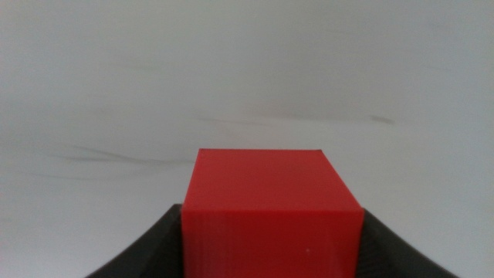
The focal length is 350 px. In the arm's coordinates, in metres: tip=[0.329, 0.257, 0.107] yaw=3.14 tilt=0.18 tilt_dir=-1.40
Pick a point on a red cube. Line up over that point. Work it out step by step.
Red cube: pixel (273, 211)
Where the gripper would land: (266, 231)
Gap right in the image ~ 0.002 m
Gap up in the image ~ 0.011 m
Image right, in the arm's axes = (cos(yaw), sin(yaw)) = (cos(3.14), sin(3.14)) = (-1.000, 0.002)
Image up, in the arm's axes = (-sin(yaw), cos(yaw)) = (-0.002, -1.000)
Move = gap right * image right + gap up * image up = 0.002 * (-1.000, 0.002) + 0.011 * (-0.002, -1.000) = (-0.002, -0.011) m
New position = tip + move = (0.329, 0.257) + (-0.002, -0.011) = (0.327, 0.246) m
Distance to move = sqrt((-0.002)**2 + (-0.011)**2) = 0.011 m
Lined up before the move (within 0.02 m)? 0.011 < 0.02, so yes
